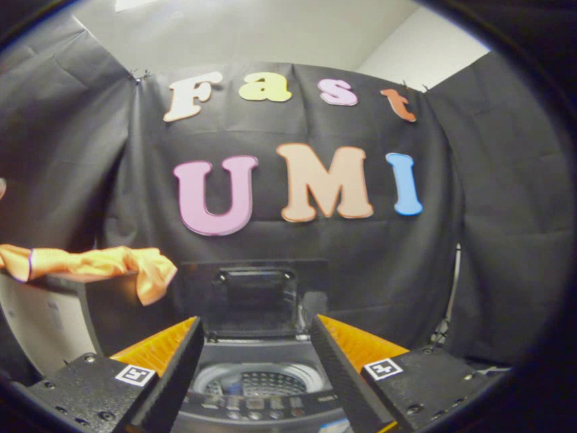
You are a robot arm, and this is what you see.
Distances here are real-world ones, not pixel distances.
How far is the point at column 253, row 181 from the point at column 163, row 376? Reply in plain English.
About 695 mm apart.
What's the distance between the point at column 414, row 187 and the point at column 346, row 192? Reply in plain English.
Just about 331 mm.
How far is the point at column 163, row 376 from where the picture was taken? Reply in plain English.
Depth: 56 mm.
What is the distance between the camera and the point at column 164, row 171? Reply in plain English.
It's 728 mm away.
